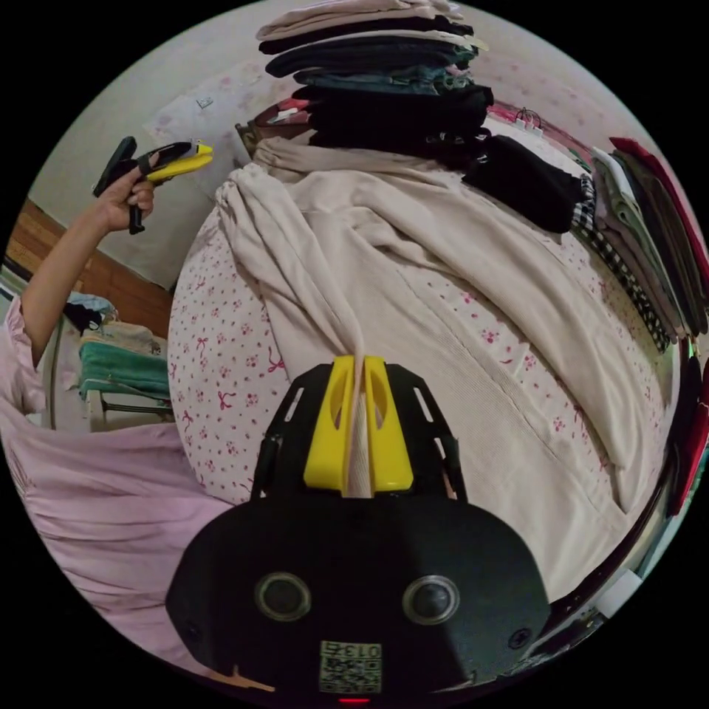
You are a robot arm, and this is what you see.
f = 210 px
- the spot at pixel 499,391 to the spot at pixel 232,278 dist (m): 0.403
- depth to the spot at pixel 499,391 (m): 0.184
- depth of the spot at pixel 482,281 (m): 0.200
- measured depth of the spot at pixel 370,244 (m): 0.230
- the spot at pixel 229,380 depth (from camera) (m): 0.254
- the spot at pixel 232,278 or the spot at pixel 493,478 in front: spot at pixel 493,478
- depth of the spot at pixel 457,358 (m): 0.197
